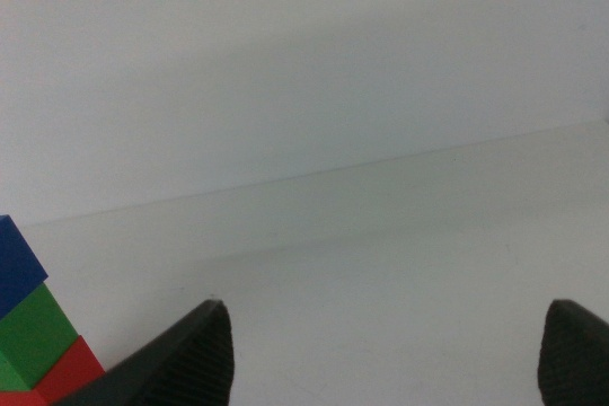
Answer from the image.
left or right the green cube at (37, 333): left
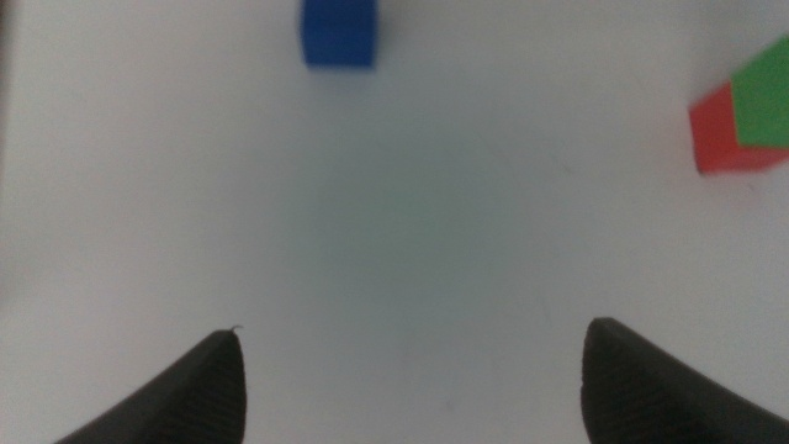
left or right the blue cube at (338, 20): left
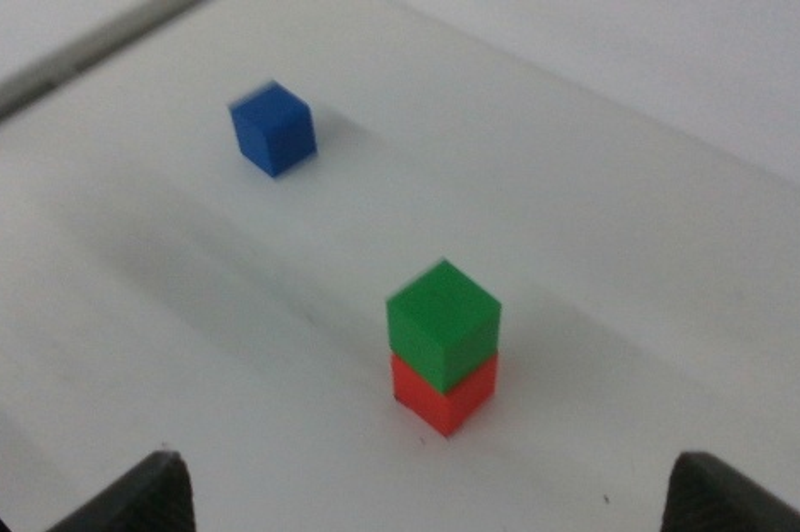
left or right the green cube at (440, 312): right
